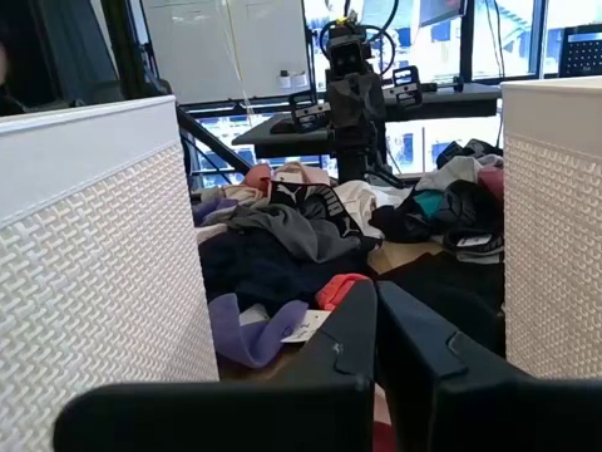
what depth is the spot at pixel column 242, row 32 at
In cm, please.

307.3 cm

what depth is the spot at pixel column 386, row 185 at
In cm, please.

80.0 cm

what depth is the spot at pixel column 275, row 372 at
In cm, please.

33.4 cm

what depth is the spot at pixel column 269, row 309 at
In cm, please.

40.6 cm

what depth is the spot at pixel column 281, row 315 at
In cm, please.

37.9 cm

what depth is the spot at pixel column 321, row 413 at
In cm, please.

3.5 cm

